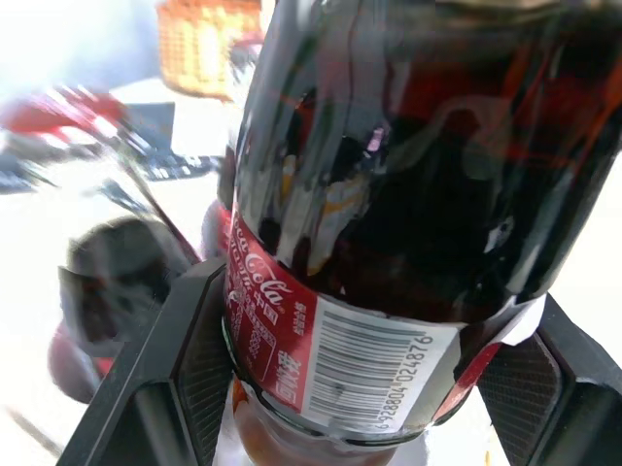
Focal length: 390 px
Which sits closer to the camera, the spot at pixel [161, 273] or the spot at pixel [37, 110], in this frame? the spot at pixel [37, 110]
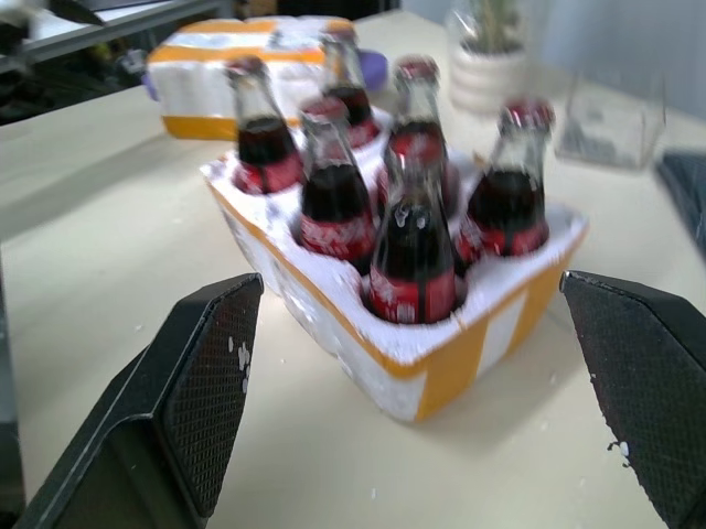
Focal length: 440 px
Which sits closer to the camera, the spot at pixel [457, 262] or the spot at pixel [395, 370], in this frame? the spot at pixel [395, 370]
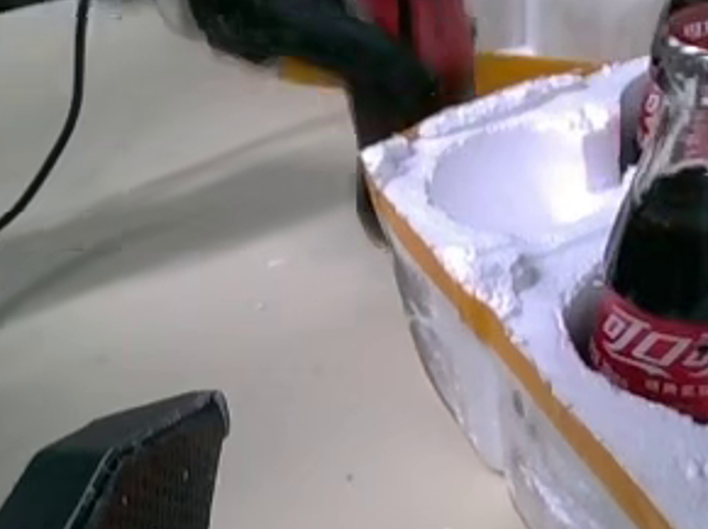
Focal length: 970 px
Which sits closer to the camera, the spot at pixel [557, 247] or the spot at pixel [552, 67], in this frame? the spot at pixel [557, 247]
